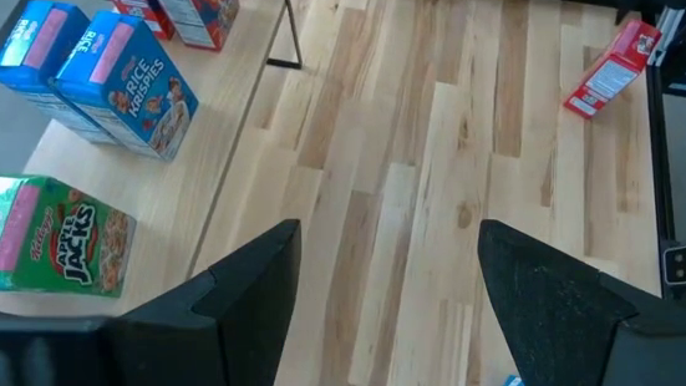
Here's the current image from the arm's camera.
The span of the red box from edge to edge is 48 mm.
